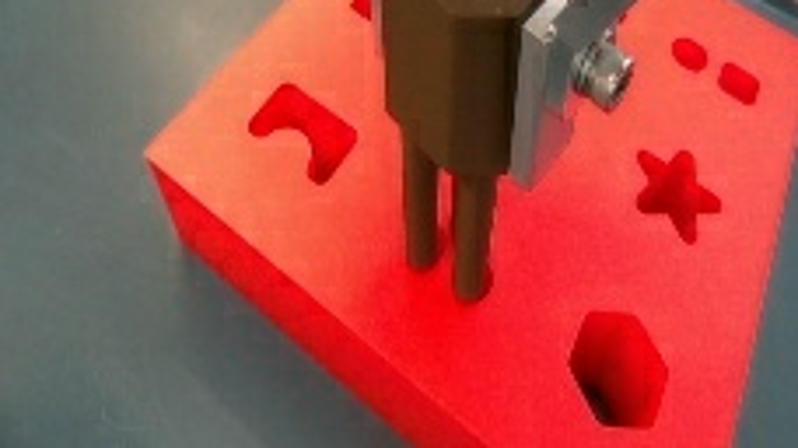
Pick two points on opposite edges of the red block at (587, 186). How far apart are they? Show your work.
True size: about 23.9 cm
Opposite edges: (386, 416), (744, 9)
Size in the image = sqrt((744 - 386)^2 + (416 - 9)^2) = 542 px
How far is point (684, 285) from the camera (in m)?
0.208
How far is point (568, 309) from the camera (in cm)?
19.9
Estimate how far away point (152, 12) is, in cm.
31.9
